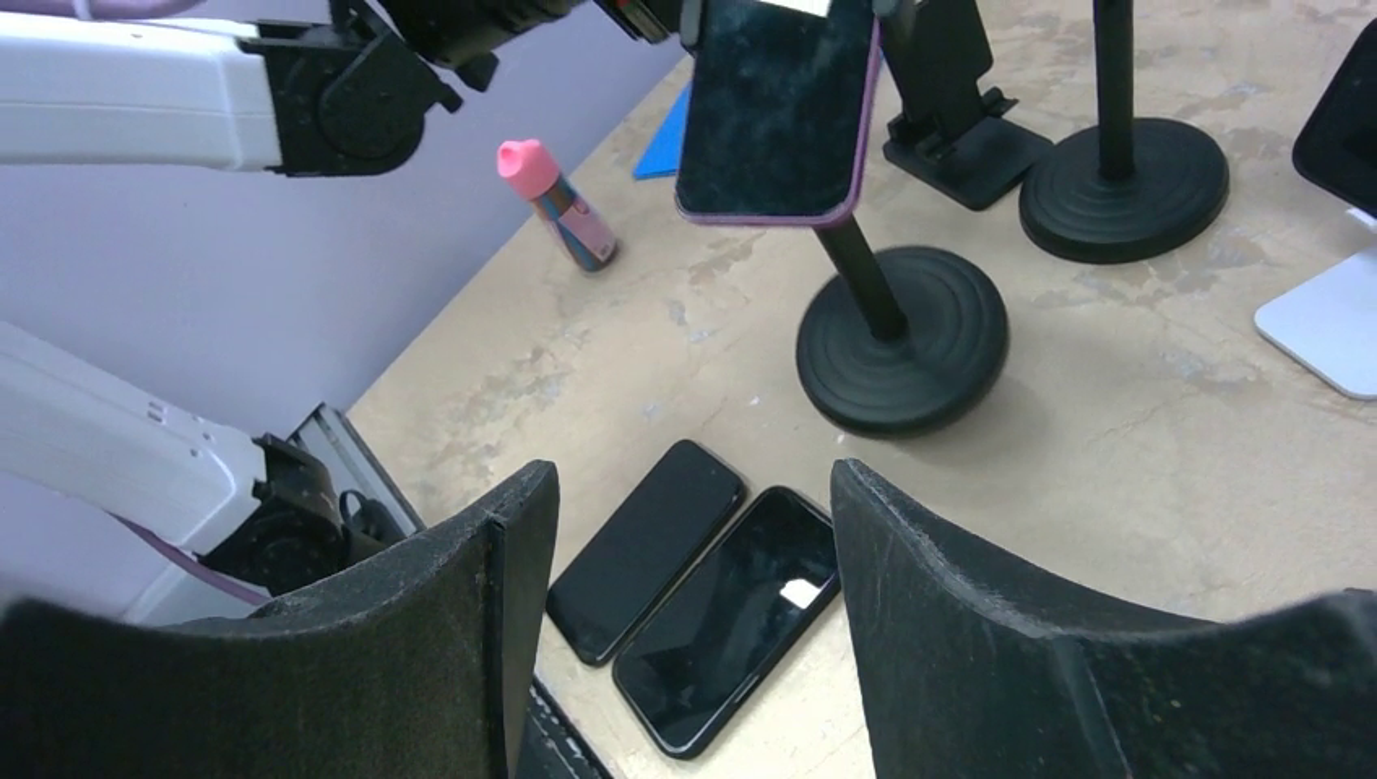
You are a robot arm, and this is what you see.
Is the phone stand at (905, 320) more than 2 inches in width?
Yes
Depth-wise, which is further back, the phone stand at (905, 320) or the black folding stand at (958, 146)?
The black folding stand, it's more distant.
Can you estimate how far the phone stand at (905, 320) is from the black folding stand at (958, 146)?
Around 8.9 inches.
I'd like the distance from the camera to the purple-edged phone at (786, 60).
9.8 inches.
